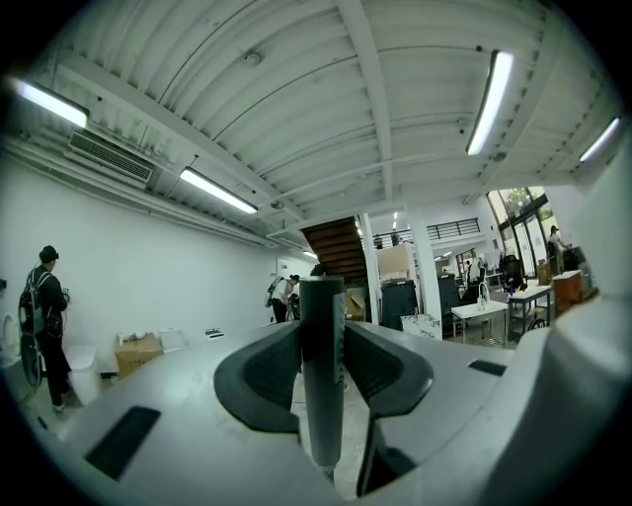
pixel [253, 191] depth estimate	215.3 centimetres
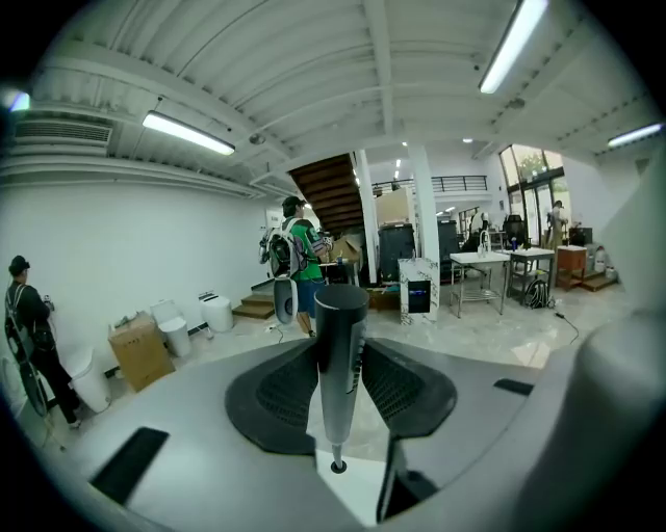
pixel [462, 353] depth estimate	115.7 centimetres
